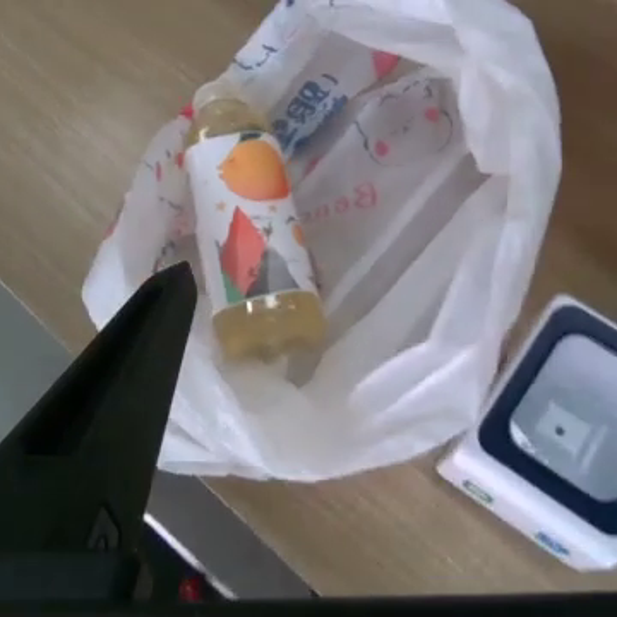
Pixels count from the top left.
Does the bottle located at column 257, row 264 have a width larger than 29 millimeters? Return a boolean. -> true
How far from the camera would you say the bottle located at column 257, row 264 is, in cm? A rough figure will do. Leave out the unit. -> 30
